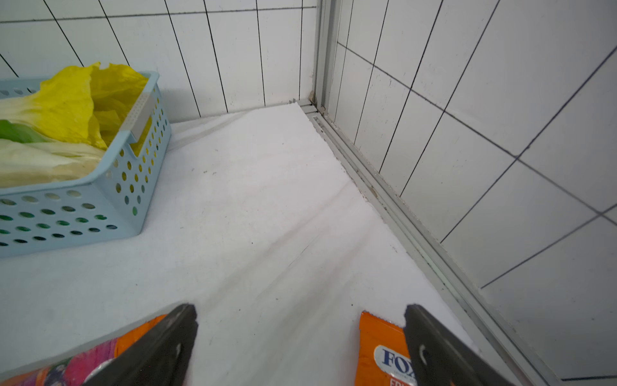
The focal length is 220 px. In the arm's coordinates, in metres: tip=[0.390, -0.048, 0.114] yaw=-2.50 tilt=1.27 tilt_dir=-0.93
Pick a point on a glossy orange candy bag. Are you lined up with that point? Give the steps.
Glossy orange candy bag: at (384, 362)
Going straight down, the gripper lands at: (299, 364)
Error right in the picture ≈ 0.059 m
Error up in the picture ≈ -0.001 m
Picture right, in the arm's axes = (cos(yaw), sin(yaw)) = (cos(-2.50), sin(-2.50)) = (-0.801, -0.598)
Picture up, in the arm's axes = (-sin(yaw), cos(yaw)) = (0.598, -0.801)
Move = error right · picture right + error up · picture up = 0.059 · (-0.801, -0.598) + (-0.001) · (0.598, -0.801) = (-0.048, -0.034) m
New position = tip + move = (0.390, -0.048) + (-0.048, -0.034) = (0.342, -0.082) m
Length of the move = √((-0.048)² + (-0.034)²) = 0.059 m
Lined up (within 0.02 m)? 0.059 ≥ 0.02, so no
